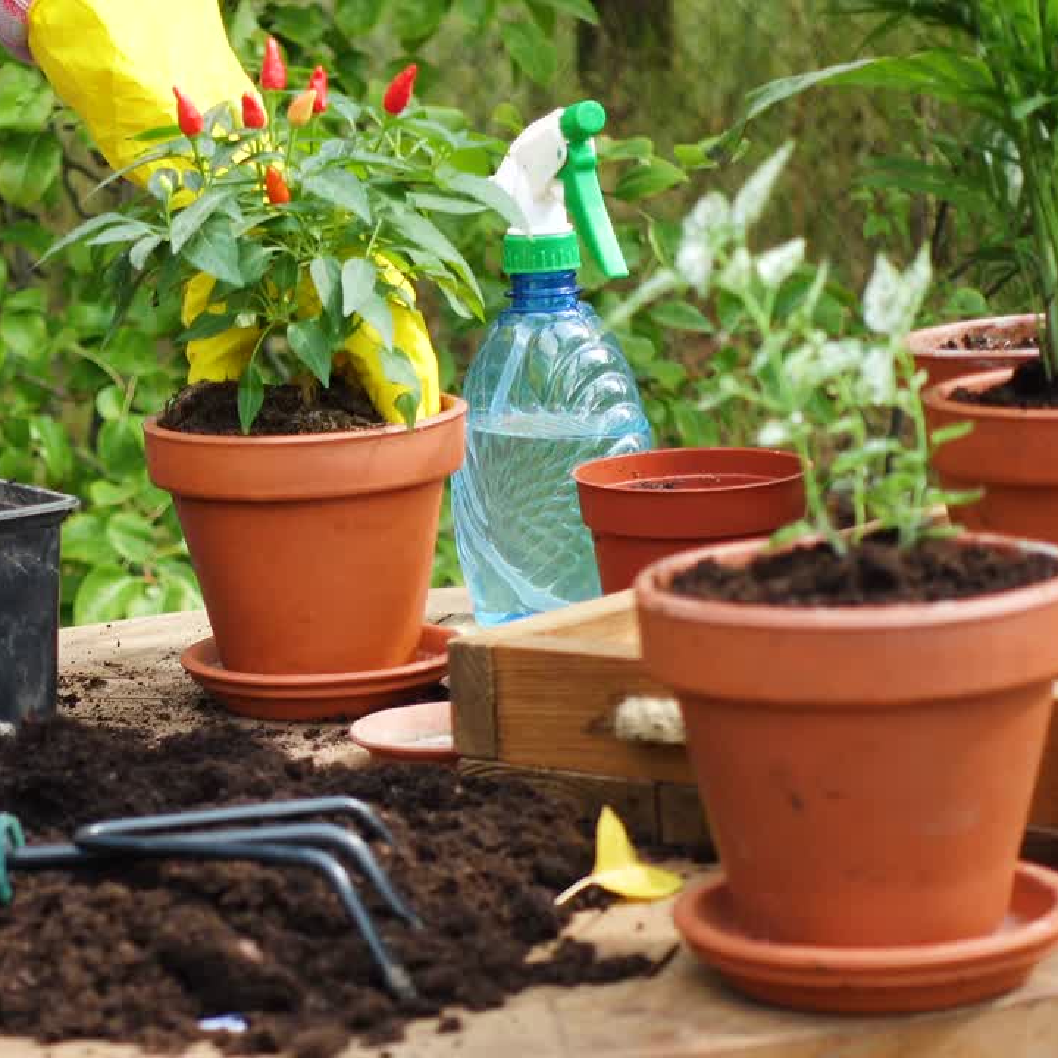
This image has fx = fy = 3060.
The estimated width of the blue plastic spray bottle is 9.5 centimetres.
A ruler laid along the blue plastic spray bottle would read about 28.0 centimetres.
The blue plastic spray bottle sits 169.1 centimetres from the camera.
